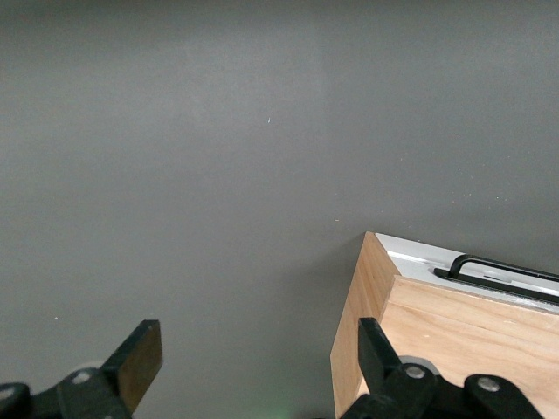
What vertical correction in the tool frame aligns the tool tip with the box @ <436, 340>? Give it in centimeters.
Down 10.8 centimeters

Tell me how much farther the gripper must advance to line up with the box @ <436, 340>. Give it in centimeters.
22.3 centimeters

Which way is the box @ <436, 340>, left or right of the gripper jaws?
Right

